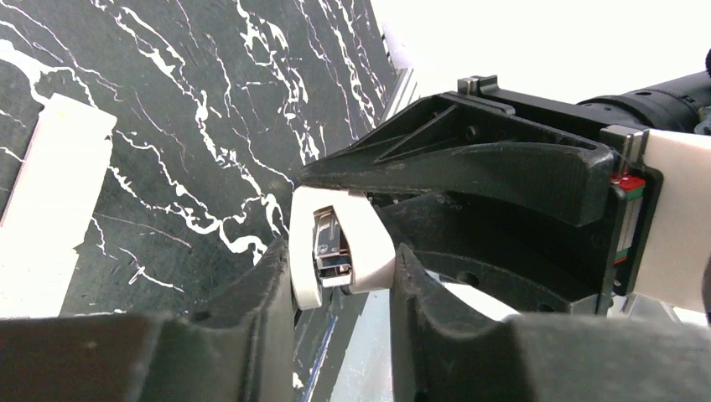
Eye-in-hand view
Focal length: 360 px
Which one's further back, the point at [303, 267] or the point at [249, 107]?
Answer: the point at [249, 107]
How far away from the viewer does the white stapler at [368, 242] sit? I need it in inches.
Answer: 5.1 inches
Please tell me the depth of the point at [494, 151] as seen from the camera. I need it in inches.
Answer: 4.8 inches
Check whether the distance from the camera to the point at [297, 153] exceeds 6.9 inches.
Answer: yes
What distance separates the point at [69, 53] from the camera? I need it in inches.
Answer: 7.0 inches
